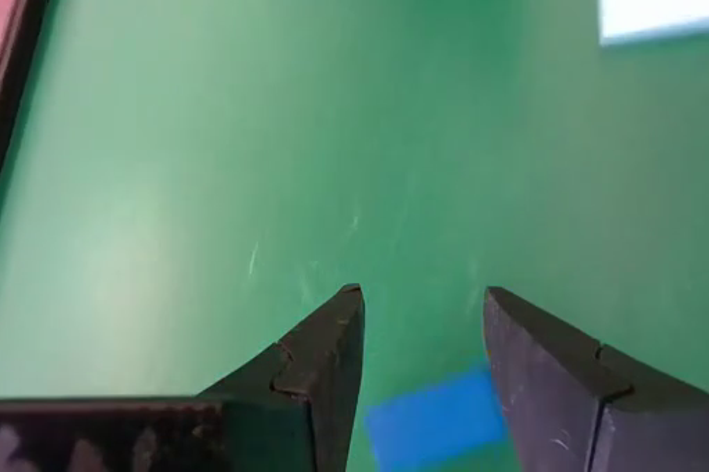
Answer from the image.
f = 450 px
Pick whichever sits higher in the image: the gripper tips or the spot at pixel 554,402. The gripper tips.
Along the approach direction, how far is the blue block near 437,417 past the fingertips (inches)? 2.2 in.
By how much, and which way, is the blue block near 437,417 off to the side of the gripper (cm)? Right 1.3 cm.
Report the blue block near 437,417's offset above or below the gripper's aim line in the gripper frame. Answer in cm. Down 8.8 cm.
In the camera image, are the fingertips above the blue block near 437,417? Yes.
